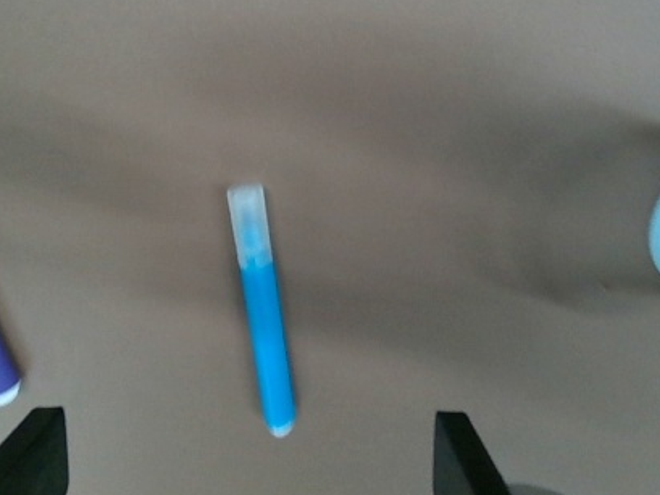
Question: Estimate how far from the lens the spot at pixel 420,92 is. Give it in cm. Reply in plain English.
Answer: Around 25.0 cm.

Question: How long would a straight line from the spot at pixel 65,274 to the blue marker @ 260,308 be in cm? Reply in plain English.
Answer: 9.2 cm or so.

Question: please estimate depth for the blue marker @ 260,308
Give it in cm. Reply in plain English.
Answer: Roughly 28.8 cm.

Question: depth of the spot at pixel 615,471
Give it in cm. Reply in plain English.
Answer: Maybe 35.5 cm.

